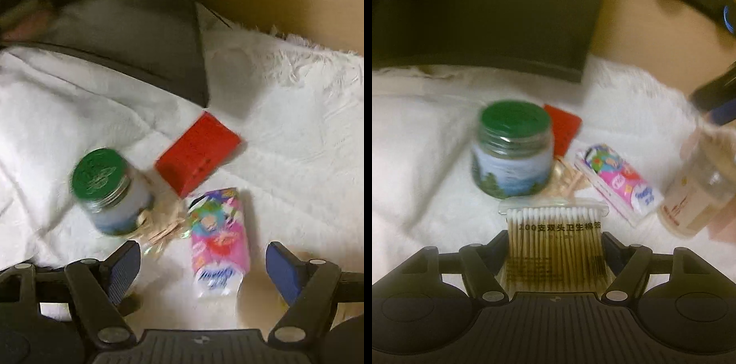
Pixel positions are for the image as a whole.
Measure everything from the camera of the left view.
### In terms of distance to the camera, which is greater: the green-lidded jar located at 110,194 or the red box located at 198,154?
[A] the green-lidded jar
[B] the red box
[B]

### longest dimension the red box located at 198,154
[A] 16.9 centimeters
[B] 29.3 centimeters
[C] 9.7 centimeters
[C]

### What's the depth of the colourful tissue pack located at 218,238 in this frame?
[A] 18.0 centimeters
[B] 43.8 centimeters
[C] 28.1 centimeters
[C]

